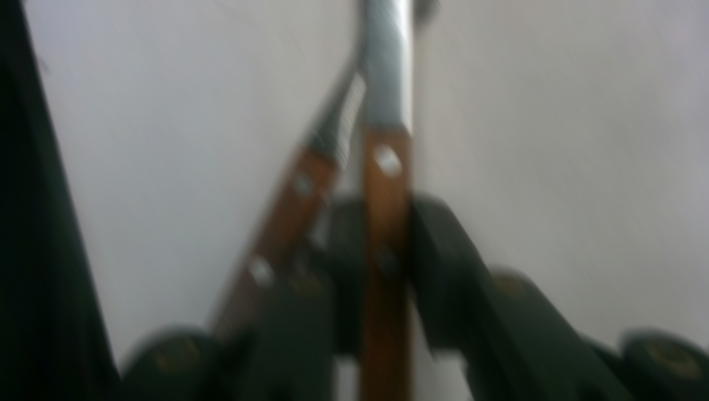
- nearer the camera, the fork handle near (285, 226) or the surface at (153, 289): the fork handle near (285, 226)
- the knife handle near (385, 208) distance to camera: 3.4 inches
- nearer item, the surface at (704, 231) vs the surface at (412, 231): the surface at (412, 231)
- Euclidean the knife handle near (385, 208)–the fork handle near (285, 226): 1.0 inches
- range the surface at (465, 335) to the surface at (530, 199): 2.4 inches
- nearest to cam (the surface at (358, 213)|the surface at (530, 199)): the surface at (358, 213)
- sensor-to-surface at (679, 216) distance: 4.5 inches
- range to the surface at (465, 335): 2.8 inches
